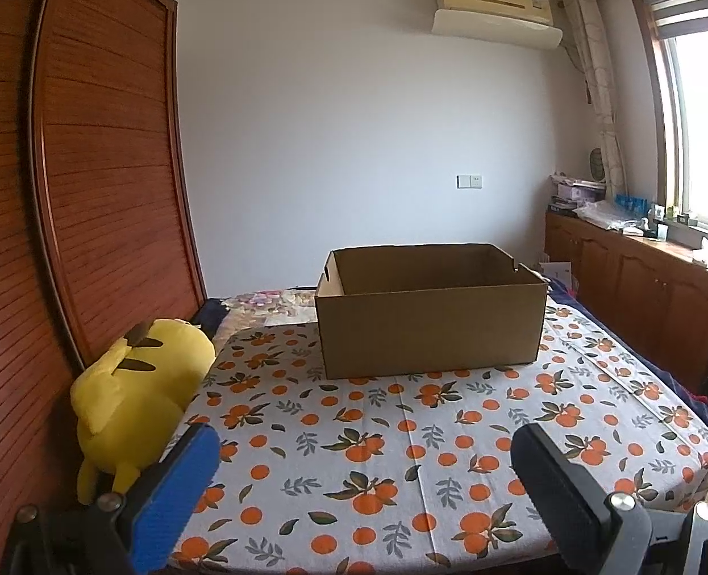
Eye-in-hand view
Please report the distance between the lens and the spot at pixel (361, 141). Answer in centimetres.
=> approximately 203.3 centimetres
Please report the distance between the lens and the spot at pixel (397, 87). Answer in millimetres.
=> approximately 1917 millimetres
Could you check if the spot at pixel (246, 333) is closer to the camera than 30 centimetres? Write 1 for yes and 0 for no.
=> 0
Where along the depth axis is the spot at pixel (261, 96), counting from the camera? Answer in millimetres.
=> approximately 1912 millimetres
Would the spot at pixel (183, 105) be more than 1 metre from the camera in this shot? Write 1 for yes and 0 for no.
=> 1
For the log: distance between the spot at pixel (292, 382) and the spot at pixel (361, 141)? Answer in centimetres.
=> approximately 188.8 centimetres
